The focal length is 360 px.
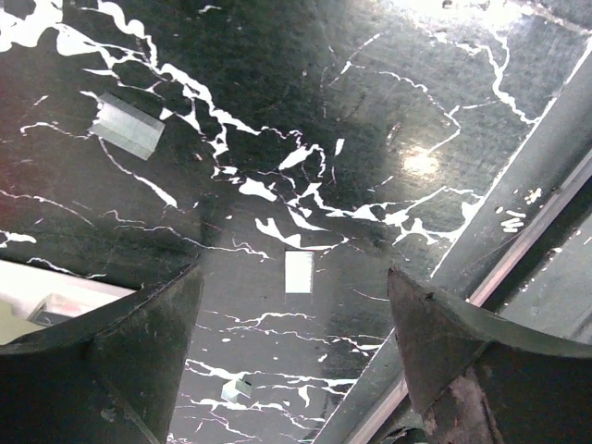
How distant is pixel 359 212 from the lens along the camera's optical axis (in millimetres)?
147

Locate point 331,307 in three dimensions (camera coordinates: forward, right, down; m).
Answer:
(0.178, 0.017, 0.041)

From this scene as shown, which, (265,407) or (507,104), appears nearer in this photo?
(507,104)

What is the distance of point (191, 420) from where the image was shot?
0.786 feet

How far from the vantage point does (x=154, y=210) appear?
0.147 metres

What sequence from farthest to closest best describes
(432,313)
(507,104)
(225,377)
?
(225,377) → (507,104) → (432,313)

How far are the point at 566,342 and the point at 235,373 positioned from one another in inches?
6.94

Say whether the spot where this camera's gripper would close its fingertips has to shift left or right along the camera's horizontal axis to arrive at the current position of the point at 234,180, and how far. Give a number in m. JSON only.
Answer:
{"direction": "left", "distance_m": 0.022}

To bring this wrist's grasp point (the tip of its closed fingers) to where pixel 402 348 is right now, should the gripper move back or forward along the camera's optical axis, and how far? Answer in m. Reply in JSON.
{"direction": "back", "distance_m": 0.022}

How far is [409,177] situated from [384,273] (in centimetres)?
4.9

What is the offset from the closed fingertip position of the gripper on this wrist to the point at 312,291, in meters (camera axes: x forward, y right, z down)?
(0.023, 0.009, 0.012)

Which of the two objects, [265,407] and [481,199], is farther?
[265,407]

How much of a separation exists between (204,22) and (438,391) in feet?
0.411

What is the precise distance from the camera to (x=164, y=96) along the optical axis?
0.122 metres

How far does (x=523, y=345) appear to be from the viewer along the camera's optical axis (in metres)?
0.068

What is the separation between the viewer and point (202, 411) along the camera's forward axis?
0.764 ft

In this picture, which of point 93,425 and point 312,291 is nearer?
point 93,425

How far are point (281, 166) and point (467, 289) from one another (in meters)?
0.128

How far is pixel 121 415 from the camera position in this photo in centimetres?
8.2

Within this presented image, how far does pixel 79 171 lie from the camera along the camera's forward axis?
0.137 meters

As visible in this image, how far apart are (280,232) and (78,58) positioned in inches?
3.67

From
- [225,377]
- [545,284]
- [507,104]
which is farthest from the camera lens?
[225,377]

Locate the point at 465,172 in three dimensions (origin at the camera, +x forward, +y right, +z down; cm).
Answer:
(13.7, 6.4, -2.0)

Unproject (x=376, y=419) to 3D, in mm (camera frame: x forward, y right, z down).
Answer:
(248, 55, 135)

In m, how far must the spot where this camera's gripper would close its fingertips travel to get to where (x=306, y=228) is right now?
0.019

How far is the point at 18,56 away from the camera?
0.376 ft

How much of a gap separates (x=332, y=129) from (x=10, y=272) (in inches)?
5.95
